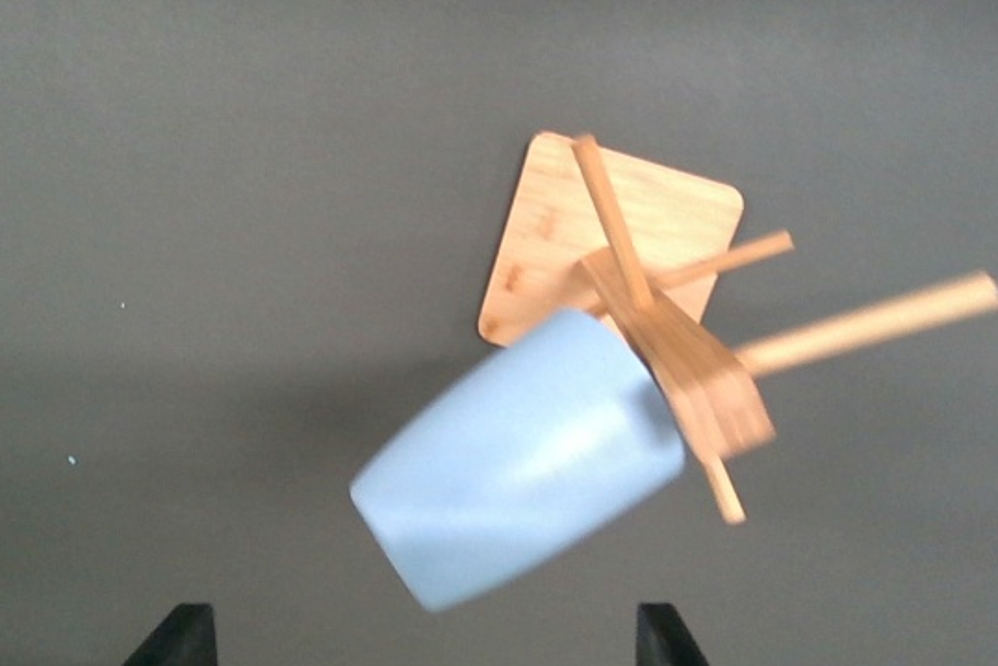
Prompt: Measure the width of the pale blue cup located at 555,436 from the image. Measure in m. No need to be exact. Answer in JSON.
Response: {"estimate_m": 0.07}

Prompt: How long is the pale blue cup located at 555,436, as best you can tell? Measure in m. No need to be exact. Answer in JSON.
Response: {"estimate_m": 0.11}

